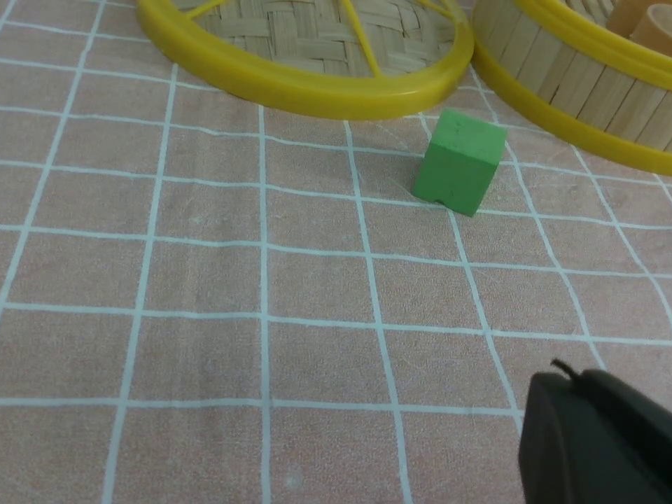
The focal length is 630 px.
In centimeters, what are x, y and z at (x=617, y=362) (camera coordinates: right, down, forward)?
(12.3, 4.8, 27.9)

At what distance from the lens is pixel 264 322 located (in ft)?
0.811

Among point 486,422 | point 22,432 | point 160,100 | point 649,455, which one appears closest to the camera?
point 649,455

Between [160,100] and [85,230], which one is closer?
[85,230]

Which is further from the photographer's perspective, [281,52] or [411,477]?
[281,52]

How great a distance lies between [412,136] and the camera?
0.363m

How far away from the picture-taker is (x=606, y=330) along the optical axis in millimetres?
291

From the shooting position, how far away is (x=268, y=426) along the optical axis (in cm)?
21.7

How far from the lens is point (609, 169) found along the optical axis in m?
0.385

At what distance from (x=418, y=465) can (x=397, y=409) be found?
22 millimetres

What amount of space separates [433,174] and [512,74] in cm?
13.4

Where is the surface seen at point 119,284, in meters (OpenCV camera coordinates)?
(-0.084, 0.013, 0.244)

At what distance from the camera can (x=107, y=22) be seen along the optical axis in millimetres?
377

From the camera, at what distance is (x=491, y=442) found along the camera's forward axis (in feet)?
0.769

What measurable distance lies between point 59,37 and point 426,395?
281 mm

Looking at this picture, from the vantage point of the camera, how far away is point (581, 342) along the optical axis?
282 millimetres

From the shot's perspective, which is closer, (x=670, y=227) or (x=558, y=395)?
(x=558, y=395)

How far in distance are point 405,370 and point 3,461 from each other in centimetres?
14.1

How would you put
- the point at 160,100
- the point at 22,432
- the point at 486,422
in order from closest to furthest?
the point at 22,432 → the point at 486,422 → the point at 160,100

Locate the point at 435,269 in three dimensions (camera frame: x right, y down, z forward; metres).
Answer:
(0.046, 0.008, 0.292)

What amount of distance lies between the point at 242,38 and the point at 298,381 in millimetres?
213

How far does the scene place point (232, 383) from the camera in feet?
0.739

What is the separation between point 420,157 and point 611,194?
11.4 cm
